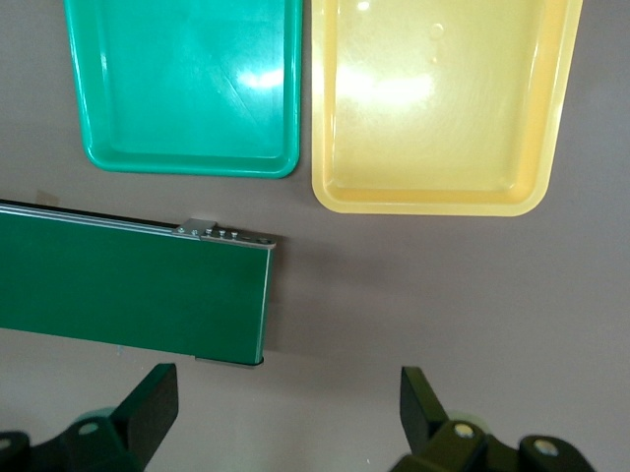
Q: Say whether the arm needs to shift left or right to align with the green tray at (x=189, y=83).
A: left
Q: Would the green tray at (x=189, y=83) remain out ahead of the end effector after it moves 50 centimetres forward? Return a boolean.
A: false
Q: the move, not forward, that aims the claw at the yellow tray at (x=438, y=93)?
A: right by 15.0 centimetres; up by 19.0 centimetres
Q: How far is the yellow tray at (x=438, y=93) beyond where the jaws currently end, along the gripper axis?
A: 28.5 centimetres
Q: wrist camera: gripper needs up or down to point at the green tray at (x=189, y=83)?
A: up
